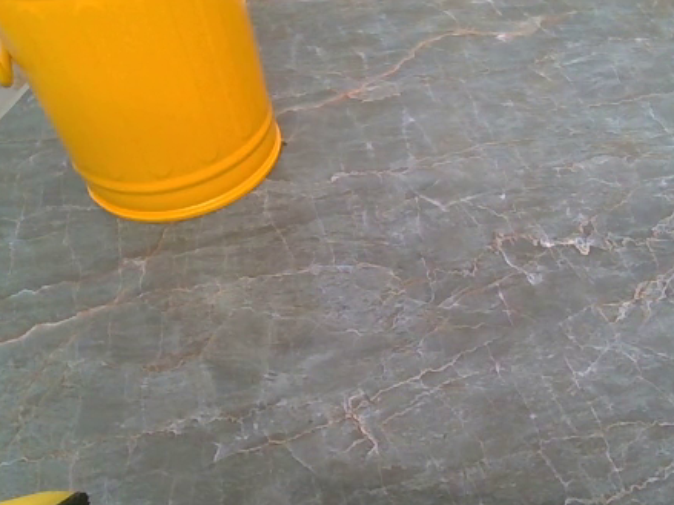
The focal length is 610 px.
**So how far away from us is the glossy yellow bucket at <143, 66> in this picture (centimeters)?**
22.4 cm

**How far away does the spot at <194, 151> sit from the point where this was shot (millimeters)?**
250 mm

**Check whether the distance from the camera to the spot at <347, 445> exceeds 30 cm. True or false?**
false

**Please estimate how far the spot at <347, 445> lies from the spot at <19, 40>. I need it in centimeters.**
17.9 cm

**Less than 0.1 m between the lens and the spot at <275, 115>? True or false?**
false

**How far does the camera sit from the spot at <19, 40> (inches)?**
8.8 in

